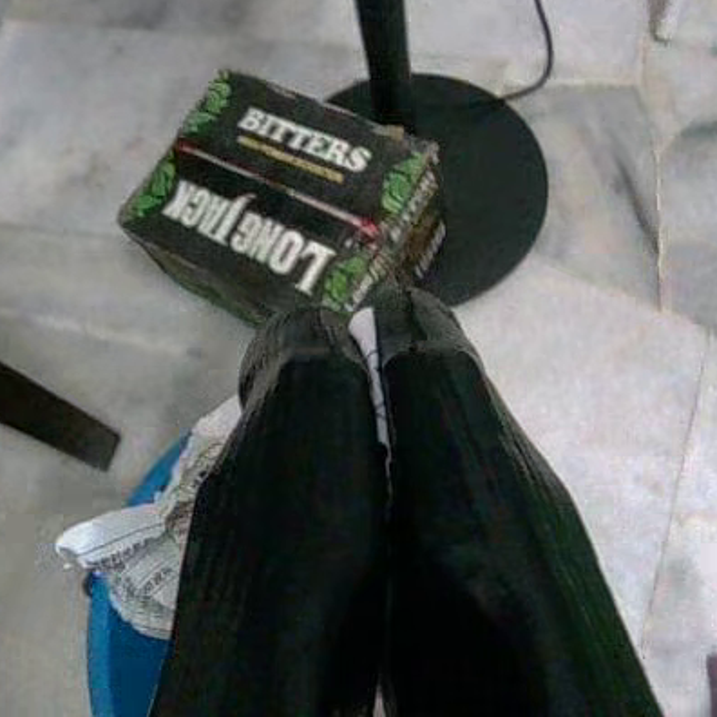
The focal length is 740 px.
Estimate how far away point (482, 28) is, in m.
0.83
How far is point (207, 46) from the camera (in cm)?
87.4
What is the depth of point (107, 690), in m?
0.39
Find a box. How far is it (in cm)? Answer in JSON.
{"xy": [285, 201], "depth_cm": 61.4}
